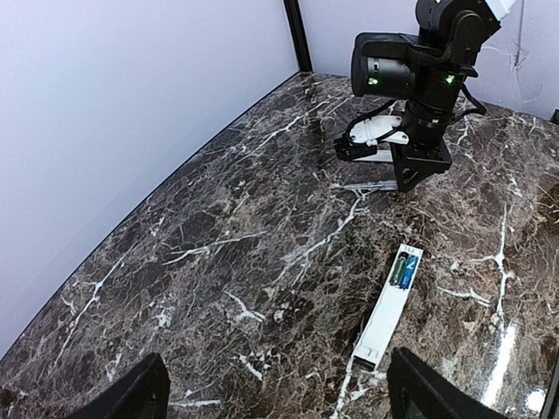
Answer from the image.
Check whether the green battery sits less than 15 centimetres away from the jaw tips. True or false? False.
